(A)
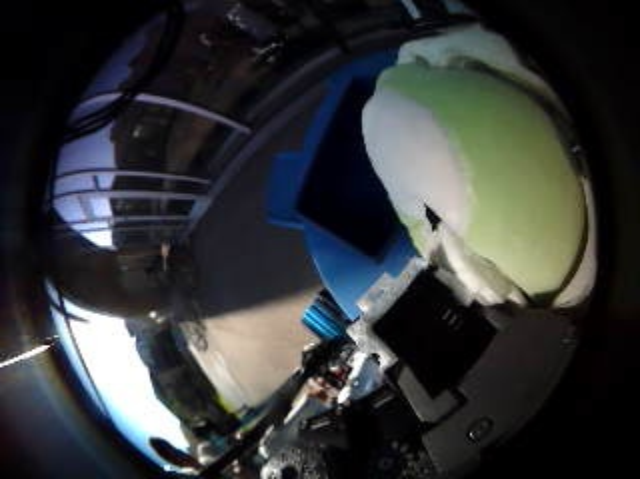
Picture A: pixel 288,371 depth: 1.72 m.
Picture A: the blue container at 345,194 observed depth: 0.38 m.
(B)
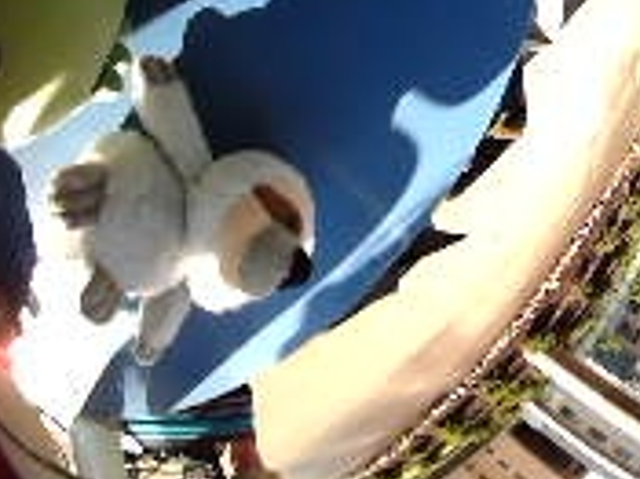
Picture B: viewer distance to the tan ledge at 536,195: 1.79 m.
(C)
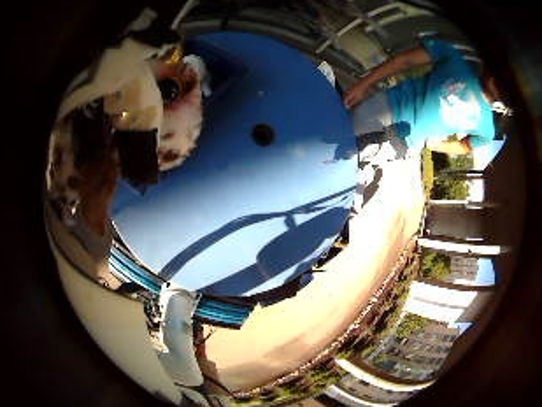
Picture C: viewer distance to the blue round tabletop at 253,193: 0.38 m.
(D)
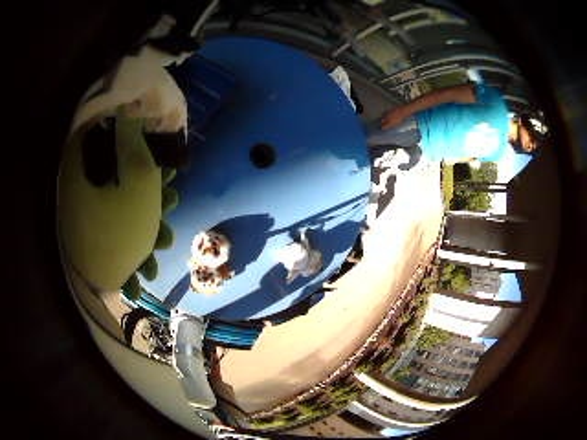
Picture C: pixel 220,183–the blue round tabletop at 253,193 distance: 0.10 m.
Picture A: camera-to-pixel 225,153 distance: 1.62 m.
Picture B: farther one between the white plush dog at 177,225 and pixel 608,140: Pixel 608,140.
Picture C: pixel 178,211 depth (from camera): 0.31 m.
